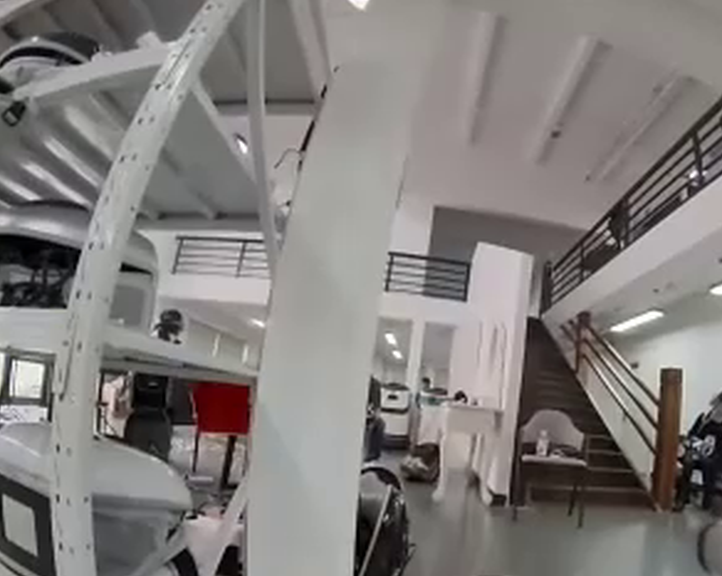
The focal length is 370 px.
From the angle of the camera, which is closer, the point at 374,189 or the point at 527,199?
the point at 374,189

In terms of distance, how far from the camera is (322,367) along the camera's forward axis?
2.606 ft

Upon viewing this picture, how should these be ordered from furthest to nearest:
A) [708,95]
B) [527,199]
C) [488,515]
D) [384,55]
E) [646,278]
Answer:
[527,199]
[708,95]
[646,278]
[488,515]
[384,55]

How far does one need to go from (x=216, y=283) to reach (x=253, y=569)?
20.804 feet

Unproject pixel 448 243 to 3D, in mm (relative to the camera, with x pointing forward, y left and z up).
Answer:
(6524, -1484, 806)

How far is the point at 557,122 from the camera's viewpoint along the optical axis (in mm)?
5237

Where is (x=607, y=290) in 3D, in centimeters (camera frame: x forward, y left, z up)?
(375.0, -277.2, 10.6)

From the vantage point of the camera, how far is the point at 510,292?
2859 mm

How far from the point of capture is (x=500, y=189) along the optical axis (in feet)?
20.43

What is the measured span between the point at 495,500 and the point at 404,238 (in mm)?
4811

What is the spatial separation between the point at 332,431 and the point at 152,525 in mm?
392

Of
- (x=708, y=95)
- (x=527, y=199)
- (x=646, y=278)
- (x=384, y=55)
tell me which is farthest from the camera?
(x=527, y=199)

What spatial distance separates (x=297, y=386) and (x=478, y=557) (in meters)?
1.21

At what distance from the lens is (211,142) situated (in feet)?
2.43

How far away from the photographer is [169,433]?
2.41 meters

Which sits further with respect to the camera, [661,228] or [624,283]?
[624,283]

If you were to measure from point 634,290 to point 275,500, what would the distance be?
13.980ft

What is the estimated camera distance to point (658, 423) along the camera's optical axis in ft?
7.32

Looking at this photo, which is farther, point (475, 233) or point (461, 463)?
point (475, 233)

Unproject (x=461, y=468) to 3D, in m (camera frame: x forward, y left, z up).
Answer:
(3.041, -0.873, -1.633)

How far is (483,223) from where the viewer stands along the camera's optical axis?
6527 millimetres

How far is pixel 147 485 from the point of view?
55.7 cm

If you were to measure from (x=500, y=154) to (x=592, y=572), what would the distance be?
21.534 ft
